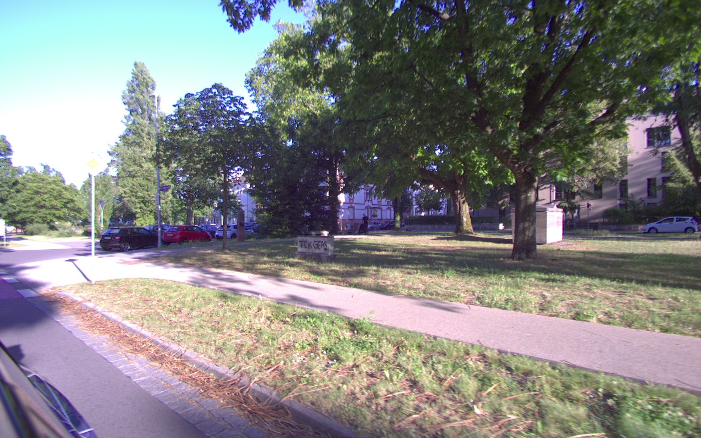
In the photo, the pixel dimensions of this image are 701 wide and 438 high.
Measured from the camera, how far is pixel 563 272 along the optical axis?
7.52 m

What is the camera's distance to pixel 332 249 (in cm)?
1085

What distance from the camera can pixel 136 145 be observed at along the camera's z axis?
44.3 meters

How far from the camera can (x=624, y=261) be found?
8900 millimetres

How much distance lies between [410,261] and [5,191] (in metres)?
40.0

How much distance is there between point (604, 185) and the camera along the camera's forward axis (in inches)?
1679

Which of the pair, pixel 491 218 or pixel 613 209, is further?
pixel 491 218

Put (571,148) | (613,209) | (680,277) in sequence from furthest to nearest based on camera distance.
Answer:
(613,209) > (571,148) > (680,277)

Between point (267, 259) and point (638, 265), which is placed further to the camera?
point (267, 259)

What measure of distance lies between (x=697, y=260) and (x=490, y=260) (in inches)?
215

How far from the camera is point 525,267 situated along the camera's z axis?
8.32 metres

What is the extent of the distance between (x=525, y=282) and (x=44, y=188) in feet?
255

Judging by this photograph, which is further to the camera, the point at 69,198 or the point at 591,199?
the point at 69,198

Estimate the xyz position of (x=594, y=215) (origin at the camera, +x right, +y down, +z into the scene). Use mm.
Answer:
(29647, -256, 43245)

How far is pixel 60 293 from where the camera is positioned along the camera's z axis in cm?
765

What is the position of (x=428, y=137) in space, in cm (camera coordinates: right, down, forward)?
(218, -205, 949)

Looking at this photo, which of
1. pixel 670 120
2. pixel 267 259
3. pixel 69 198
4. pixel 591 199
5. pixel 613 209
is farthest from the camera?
pixel 69 198

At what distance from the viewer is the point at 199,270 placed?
33.4ft

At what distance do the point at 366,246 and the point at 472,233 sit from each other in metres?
8.58

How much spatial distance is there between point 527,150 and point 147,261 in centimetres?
1278

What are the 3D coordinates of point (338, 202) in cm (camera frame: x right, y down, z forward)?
(-51, -124, 2960)

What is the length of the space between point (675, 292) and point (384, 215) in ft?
234

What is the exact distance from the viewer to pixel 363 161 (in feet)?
70.7
